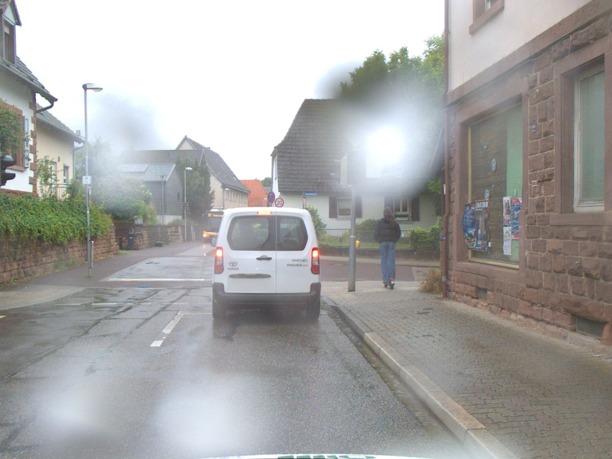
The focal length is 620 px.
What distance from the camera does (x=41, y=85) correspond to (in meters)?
23.3

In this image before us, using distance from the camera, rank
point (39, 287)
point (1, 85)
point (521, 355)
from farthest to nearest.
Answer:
point (1, 85), point (39, 287), point (521, 355)

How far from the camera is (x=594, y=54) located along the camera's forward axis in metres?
7.00

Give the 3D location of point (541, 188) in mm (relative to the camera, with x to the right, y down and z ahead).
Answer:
(3138, -520, 8285)

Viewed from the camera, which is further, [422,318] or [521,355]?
[422,318]

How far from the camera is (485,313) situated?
9816 millimetres

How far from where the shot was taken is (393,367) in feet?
22.6

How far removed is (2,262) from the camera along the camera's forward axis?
50.0ft

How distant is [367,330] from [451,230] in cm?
380

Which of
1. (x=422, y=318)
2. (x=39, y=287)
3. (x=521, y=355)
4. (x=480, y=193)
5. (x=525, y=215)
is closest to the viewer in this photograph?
(x=521, y=355)

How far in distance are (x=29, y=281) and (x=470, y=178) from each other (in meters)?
11.7

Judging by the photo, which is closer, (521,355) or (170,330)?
(521,355)

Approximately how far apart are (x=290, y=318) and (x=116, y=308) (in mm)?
3807

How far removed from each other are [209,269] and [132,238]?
2609 cm

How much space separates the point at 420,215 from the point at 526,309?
3082 cm

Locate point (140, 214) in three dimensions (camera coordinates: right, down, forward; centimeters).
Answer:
(-1084, -96, 4024)

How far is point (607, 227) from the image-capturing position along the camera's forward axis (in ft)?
22.0

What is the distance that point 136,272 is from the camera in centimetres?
1955

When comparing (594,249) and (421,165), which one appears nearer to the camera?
(594,249)

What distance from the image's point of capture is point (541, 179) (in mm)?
8237

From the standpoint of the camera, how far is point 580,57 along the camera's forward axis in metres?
7.29

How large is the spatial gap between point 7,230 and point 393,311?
420 inches

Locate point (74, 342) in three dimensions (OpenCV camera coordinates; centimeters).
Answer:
(-304, 141, 806)
